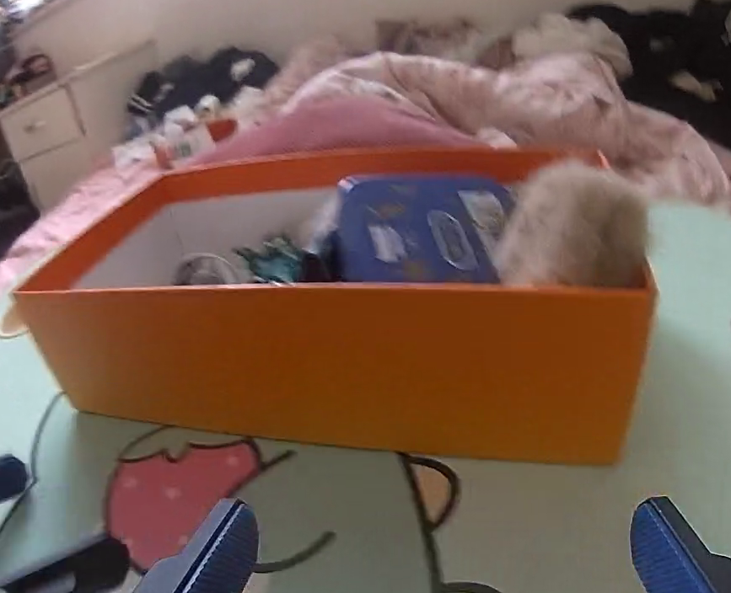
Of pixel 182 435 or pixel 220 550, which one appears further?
pixel 182 435

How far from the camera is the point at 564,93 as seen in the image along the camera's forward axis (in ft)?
2.06

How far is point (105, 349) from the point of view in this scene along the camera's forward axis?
0.606 ft

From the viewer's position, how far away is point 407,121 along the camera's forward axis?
16.92 inches

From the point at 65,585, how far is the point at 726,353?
25.5 centimetres

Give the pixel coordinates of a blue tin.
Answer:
(423, 232)

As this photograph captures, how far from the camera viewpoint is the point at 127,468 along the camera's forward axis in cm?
18.5

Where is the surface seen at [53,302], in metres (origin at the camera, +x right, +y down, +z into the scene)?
(-0.124, -0.001, 0.180)

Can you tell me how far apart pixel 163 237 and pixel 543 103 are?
0.53m

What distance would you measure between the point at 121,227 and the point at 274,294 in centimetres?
15.4

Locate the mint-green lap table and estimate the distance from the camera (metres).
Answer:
(577, 576), 0.121 metres

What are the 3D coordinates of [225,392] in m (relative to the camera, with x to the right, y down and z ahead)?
(-0.050, 0.032, 0.177)

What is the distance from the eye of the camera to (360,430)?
0.17 metres

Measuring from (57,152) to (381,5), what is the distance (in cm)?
99.7

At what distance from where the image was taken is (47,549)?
15.5cm

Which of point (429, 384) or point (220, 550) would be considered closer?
point (220, 550)

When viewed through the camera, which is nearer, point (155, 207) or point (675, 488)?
point (675, 488)

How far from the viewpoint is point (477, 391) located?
145mm

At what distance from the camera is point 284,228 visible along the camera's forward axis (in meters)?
0.27
